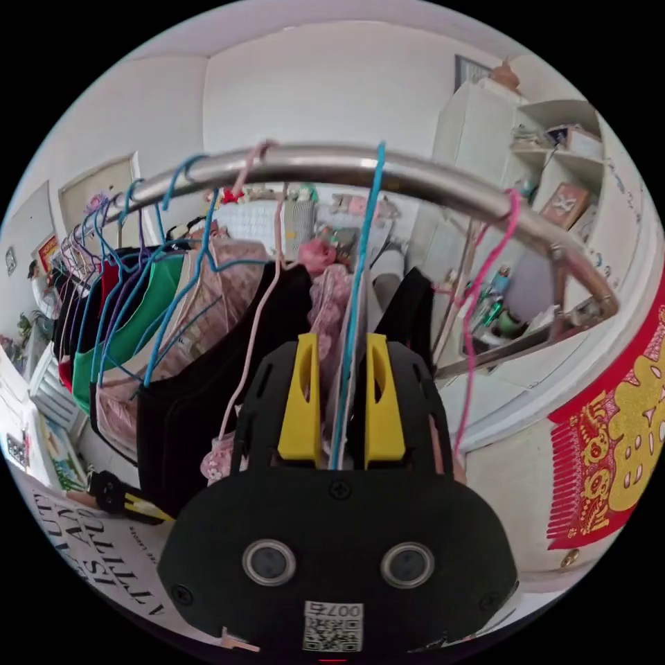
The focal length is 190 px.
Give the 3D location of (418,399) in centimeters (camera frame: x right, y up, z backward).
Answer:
(3.5, -2.6, -7.4)

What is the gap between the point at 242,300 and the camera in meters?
0.273

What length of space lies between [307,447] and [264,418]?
20mm

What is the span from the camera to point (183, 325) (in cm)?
20.7

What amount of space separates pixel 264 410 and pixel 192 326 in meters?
0.224

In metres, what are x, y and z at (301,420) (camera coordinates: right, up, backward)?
(-0.012, -0.031, -0.069)

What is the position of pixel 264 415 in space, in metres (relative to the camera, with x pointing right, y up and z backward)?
(-0.027, -0.030, -0.069)

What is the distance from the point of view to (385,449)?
0.192ft

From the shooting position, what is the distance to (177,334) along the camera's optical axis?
0.202 meters

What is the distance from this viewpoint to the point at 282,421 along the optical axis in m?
0.068

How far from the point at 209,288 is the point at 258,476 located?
0.857 ft

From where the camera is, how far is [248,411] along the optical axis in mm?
70

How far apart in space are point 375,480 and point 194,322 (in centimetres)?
27.3

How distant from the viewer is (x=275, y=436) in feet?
0.205

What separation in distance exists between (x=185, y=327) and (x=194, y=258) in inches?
3.91

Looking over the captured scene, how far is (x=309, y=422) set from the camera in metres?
0.068

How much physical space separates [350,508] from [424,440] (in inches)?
1.40

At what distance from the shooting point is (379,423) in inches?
2.62
